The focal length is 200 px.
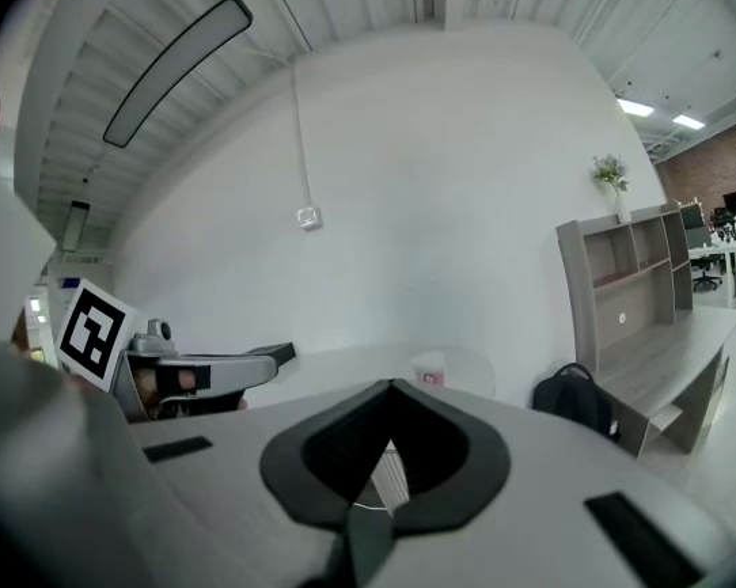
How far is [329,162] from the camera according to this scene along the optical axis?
82.5 centimetres

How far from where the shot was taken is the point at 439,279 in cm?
75.0

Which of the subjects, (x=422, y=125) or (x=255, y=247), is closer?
(x=422, y=125)

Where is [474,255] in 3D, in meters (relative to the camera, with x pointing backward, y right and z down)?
(-0.711, 0.406, -0.141)

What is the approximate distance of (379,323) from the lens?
820 mm

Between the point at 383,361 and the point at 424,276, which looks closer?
the point at 383,361

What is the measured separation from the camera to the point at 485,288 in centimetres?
71.1

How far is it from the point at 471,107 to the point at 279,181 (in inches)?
39.06

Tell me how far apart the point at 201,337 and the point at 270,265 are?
0.74 m

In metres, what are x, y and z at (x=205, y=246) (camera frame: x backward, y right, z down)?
(-1.061, -0.983, -0.263)

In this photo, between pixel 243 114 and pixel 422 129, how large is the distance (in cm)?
117.5

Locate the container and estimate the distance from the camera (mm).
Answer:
(429, 371), 331 mm

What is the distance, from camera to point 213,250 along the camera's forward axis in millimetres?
1040

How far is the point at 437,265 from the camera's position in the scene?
2.453 feet

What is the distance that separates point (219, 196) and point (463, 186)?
132.3cm

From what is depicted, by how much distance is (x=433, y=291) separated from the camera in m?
0.76

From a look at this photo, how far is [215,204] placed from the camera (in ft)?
3.37
